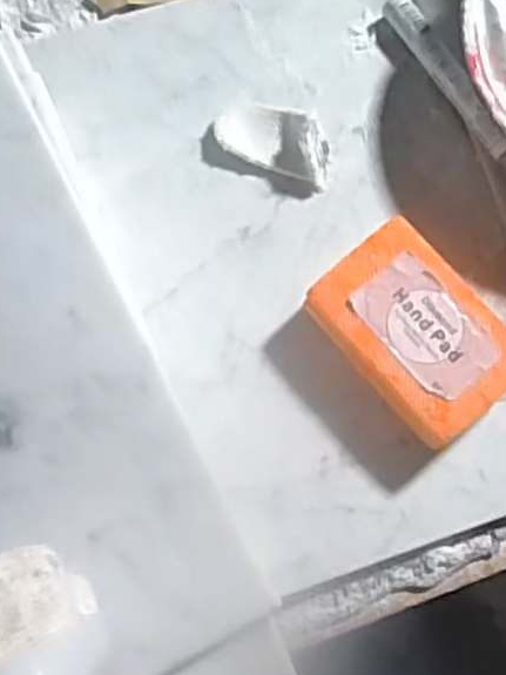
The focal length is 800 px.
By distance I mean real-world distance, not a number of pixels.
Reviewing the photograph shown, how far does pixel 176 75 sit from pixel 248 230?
0.306 ft

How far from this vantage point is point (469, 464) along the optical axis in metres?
0.371

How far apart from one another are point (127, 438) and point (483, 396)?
15.5 centimetres

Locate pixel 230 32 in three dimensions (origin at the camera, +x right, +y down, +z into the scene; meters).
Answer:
(-0.012, -0.162, 0.419)

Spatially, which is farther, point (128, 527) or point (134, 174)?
point (134, 174)

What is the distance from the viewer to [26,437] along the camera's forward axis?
0.305 meters

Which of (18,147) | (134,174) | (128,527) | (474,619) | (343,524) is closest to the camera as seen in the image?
(128,527)

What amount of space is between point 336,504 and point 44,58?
10.73 inches

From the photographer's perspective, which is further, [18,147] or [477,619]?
[477,619]

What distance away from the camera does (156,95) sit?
41.1 cm

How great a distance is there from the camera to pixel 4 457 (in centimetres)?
30.4

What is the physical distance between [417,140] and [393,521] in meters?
0.191

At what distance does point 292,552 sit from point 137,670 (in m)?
0.096

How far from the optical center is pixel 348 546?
363mm

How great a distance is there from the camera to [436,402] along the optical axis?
347mm

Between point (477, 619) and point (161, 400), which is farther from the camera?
point (477, 619)

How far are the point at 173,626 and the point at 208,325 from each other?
0.144 meters

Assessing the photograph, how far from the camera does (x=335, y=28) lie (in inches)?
16.50

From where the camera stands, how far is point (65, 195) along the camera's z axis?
1.073 ft

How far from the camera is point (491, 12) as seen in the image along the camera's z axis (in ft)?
1.203

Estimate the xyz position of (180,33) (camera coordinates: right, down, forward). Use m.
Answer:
(-0.038, -0.161, 0.418)

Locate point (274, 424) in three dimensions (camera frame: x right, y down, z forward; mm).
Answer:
(10, 41, 374)

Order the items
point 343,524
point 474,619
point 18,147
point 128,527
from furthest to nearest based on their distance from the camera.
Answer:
1. point 474,619
2. point 343,524
3. point 18,147
4. point 128,527
